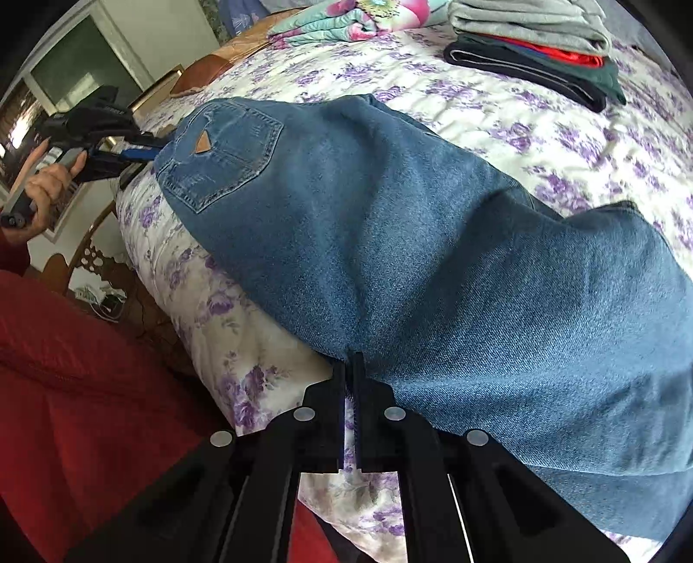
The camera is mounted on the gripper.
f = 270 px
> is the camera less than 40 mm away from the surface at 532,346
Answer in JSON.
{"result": false}
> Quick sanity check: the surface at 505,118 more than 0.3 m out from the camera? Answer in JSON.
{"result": false}
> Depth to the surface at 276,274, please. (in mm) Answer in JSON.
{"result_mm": 137}
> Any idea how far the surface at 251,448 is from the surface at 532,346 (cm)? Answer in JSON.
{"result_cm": 10.4}
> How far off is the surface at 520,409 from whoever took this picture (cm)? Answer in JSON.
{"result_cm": 8.6}
